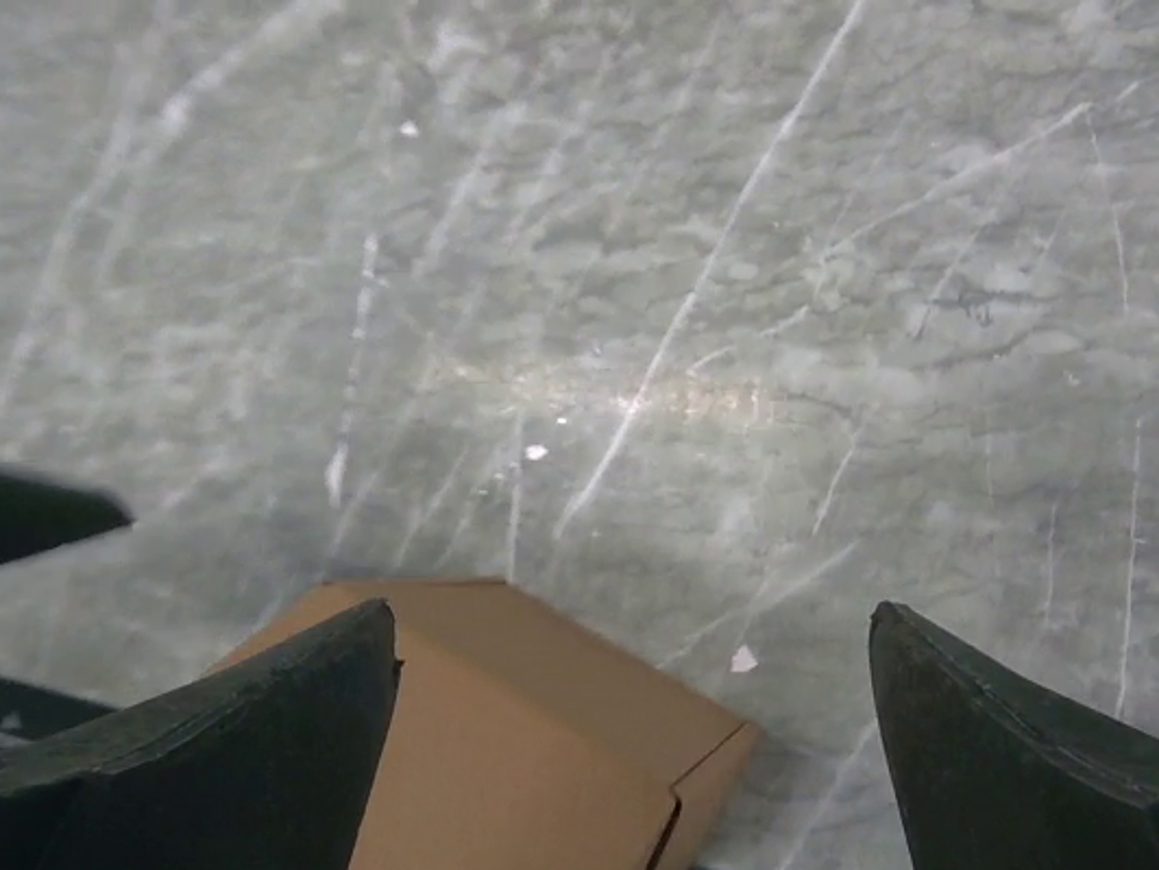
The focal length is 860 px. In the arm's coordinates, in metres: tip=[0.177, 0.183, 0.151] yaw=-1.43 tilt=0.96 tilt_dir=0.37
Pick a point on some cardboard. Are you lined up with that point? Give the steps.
Cardboard: at (554, 779)
Going straight down, the gripper lands at: (783, 594)
Error right in the picture ≈ -0.035 m
Error up in the picture ≈ -0.039 m
Picture right, in the arm's axes = (cos(yaw), sin(yaw)) = (cos(-1.43), sin(-1.43)) = (0.140, -0.990)
Picture up, in the arm's axes = (-sin(yaw), cos(yaw)) = (0.990, 0.140)
Move = error right · picture right + error up · picture up = -0.035 · (0.140, -0.990) + (-0.039) · (0.990, 0.140) = (-0.044, 0.029) m
Goal = tip + move = (0.177, 0.183) + (-0.044, 0.029) = (0.133, 0.212) m
Length of the move = √((-0.044)² + 0.029²) = 0.053 m
Lined up (within 0.02 m)? 0.053 ≥ 0.02, so no
